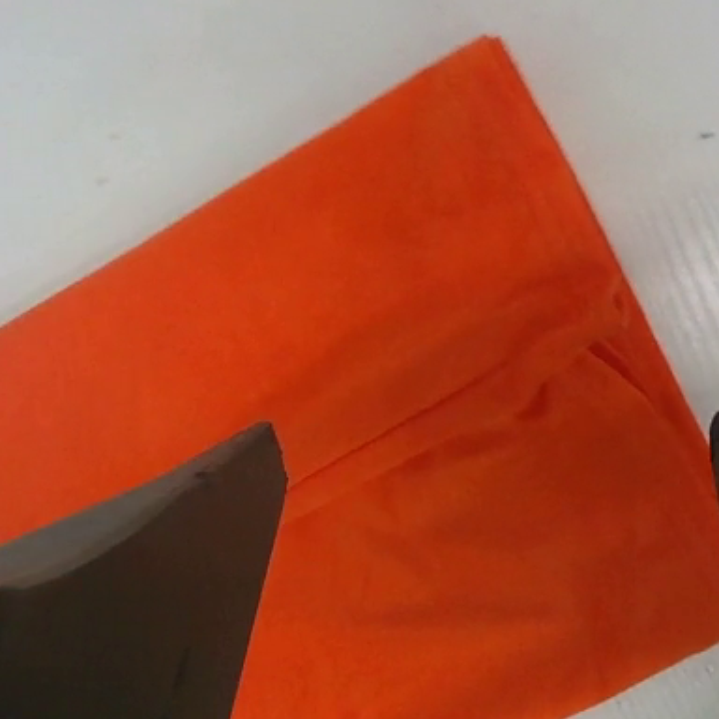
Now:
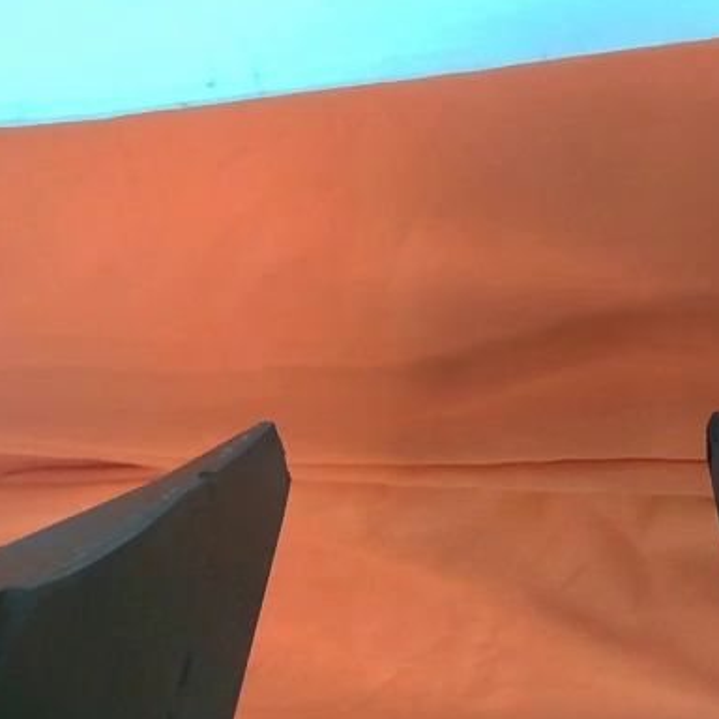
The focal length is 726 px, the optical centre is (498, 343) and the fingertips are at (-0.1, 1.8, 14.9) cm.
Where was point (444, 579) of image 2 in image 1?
[277, 639]
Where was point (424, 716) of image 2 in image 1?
out of view
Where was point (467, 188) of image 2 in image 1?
[167, 331]
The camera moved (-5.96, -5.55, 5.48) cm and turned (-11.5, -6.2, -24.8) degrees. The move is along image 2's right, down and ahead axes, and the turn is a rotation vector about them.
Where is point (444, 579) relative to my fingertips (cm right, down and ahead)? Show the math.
Match in image 1: (277, 639)
Lens distortion: small
With the camera's turn undone = (277, 639) rotated by (11.5, 6.2, 24.8) degrees = (301, 385)
Disparity in y = 385 - 579 = -194 px
Pixels from centre = 385 - 343 = 42 px
Depth = (focal length * move down - pixels from centre * move ahead) / disparity = (726 * (-5.55) - 42 * 5.48) / (-194) = (-4029.3 - 230.16) / (-194) = -4259.46 / (-194) = 22.0 cm
Right of the camera = (x - centre x) * depth / focal length = (444 - 498) * 22.0 / 726 = -1.6 cm
Down from the camera = (y - centre y) * depth / focal length = (579 - 343) * 22.0 / 726 = 7.2 cm
From the fingertips = (right, down, depth) - fingertips = (-1.6, 7.2, 22.0) - (-0.1, 1.8, 14.9) = (-1.5, 5.4, 7.1) cm
Between the fingers? no
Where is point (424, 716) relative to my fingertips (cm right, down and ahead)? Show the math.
Match in image 1: out of view, so can't triangulate
Depth ≈ 22.9 cm
Right of the camera = (x - centre x) * depth / focal length = (424 - 498) * 22.9 / 726 = -2.3 cm
Down from the camera = (y - centre y) * depth / focal length = (716 - 343) * 22.9 / 726 = 11.8 cm
From the fingertips = (right, down, depth) - fingertips = (-2.3, 11.8, 22.9) - (-0.1, 1.8, 14.9) = (-2.2, 10.0, 8.0) cm
Between the fingers? no
